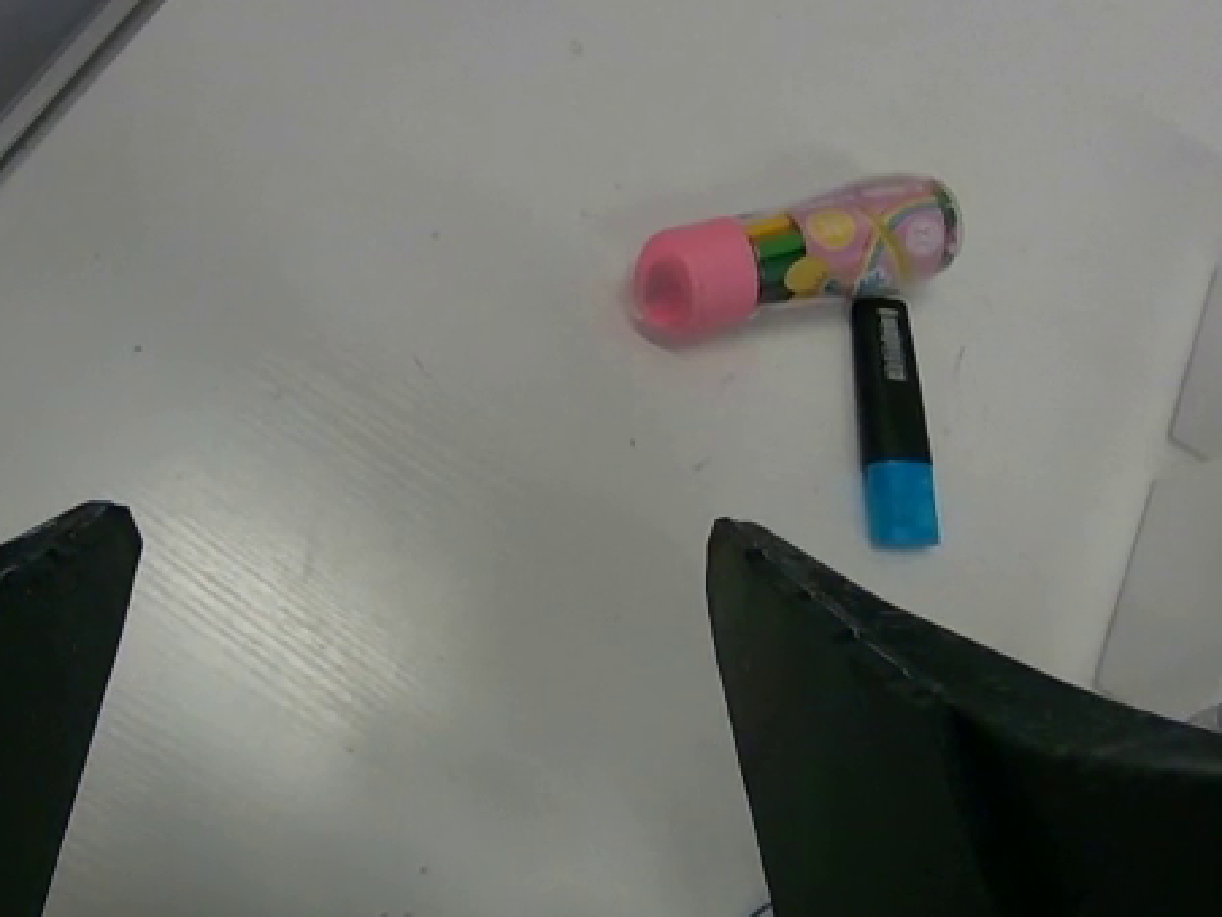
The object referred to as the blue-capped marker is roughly 105 mm long.
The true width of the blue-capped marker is 25 mm.
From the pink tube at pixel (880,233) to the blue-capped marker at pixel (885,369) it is 56 mm.
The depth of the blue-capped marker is 432 mm.
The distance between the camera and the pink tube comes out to 415 mm.
